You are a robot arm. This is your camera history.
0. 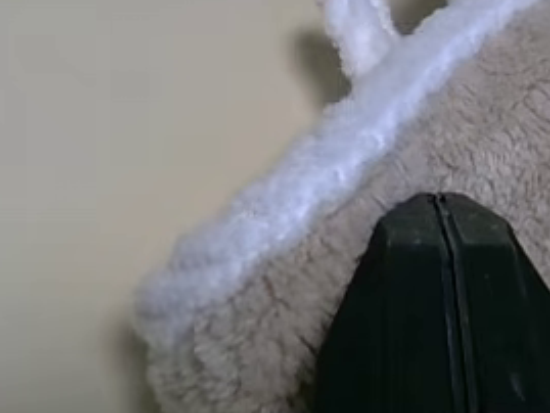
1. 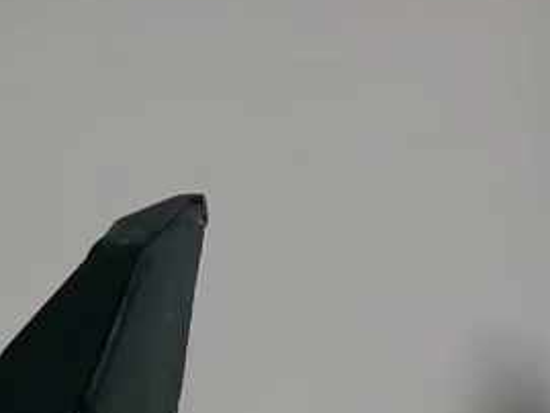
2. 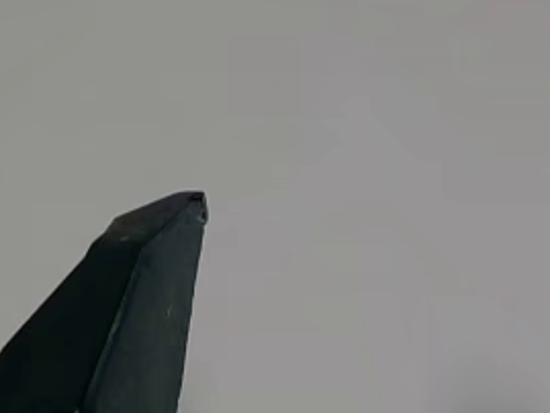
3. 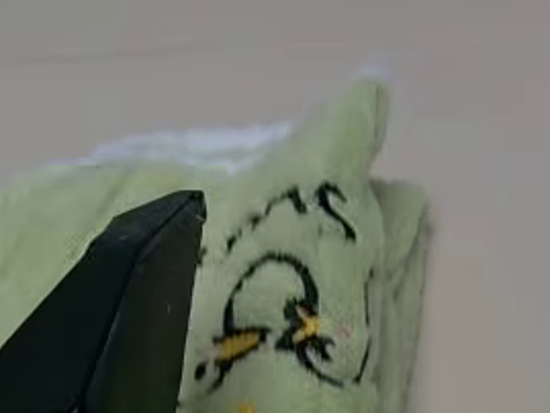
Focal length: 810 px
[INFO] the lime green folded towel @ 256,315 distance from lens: 7.0 in.
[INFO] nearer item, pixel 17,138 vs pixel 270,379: Pixel 270,379.
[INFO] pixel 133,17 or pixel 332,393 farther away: Pixel 133,17.
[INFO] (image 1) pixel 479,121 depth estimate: 8.5 in.
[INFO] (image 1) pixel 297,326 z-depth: 6.7 in.
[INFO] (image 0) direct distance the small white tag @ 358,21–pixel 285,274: 2.4 in.
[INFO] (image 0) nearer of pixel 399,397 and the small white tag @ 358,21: Pixel 399,397.
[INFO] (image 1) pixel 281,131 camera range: 8.2 in.
